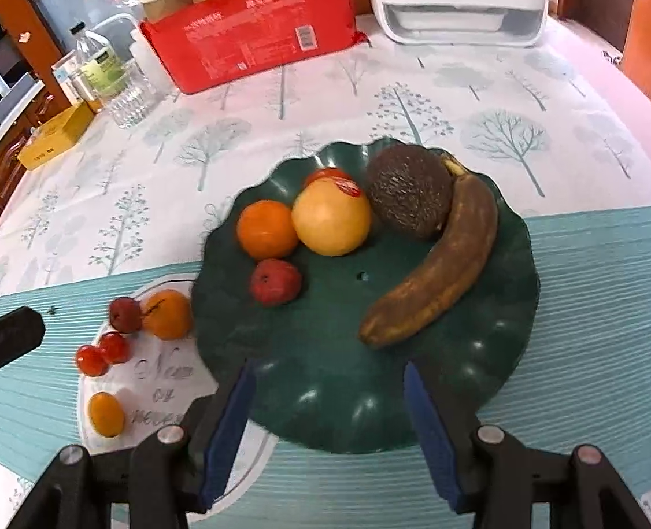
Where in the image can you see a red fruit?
[328, 173]

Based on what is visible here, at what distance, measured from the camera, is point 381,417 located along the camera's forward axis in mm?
181

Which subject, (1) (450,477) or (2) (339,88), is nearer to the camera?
(1) (450,477)

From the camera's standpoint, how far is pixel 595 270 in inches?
8.42

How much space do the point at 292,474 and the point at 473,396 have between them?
120 mm

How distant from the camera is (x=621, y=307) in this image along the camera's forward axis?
194 millimetres

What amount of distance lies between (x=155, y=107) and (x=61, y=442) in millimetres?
501

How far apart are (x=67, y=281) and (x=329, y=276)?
0.310 m

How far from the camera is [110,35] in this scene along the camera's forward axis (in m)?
0.468

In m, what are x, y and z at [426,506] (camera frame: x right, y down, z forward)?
(0.060, 0.142, 0.167)

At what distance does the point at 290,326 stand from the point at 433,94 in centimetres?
30.0

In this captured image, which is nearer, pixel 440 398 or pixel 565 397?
pixel 440 398

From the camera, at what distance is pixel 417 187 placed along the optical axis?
0.713 ft

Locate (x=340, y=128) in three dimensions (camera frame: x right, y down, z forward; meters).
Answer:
(0.015, -0.143, 0.350)

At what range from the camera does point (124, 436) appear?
0.736ft

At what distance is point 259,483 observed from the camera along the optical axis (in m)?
0.193

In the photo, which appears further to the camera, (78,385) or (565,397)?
(78,385)

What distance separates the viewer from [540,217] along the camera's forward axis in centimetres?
24.7

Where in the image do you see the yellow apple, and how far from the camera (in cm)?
(331, 217), 22.6 cm

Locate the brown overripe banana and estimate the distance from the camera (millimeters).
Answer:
(438, 263), 206 millimeters
